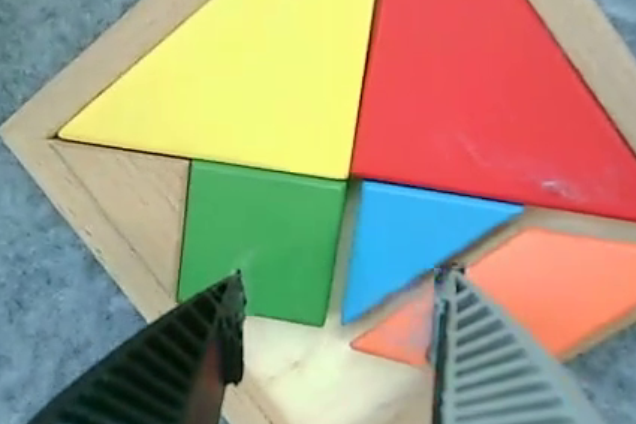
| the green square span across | 3.5 cm. |
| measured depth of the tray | 15.7 cm. |
